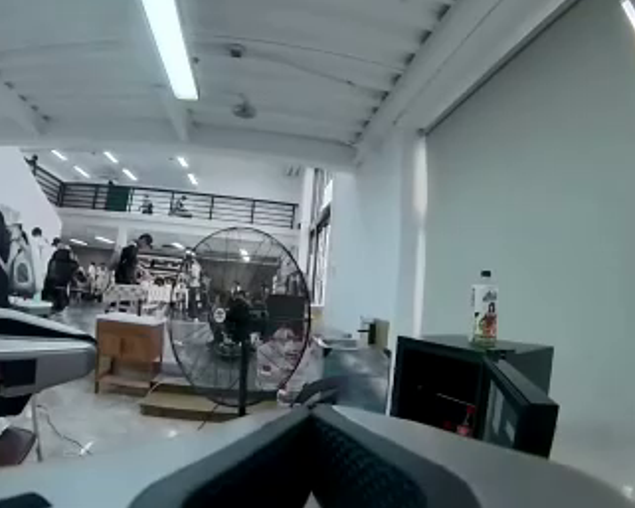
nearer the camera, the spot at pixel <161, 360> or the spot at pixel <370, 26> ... the spot at pixel <370, 26>
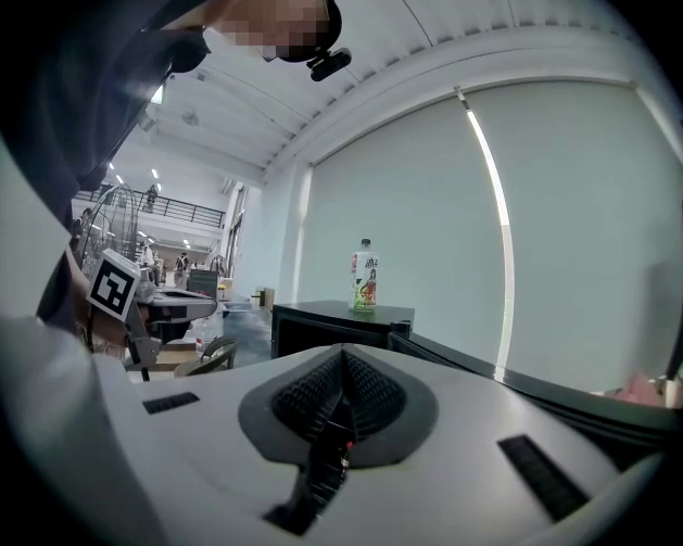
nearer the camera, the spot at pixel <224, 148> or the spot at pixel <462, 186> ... the spot at pixel <462, 186>
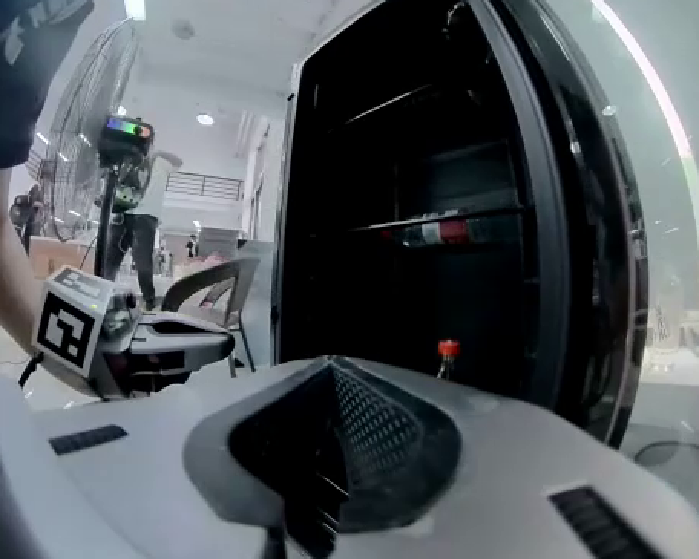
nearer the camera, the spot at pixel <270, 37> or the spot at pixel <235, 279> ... the spot at pixel <235, 279>
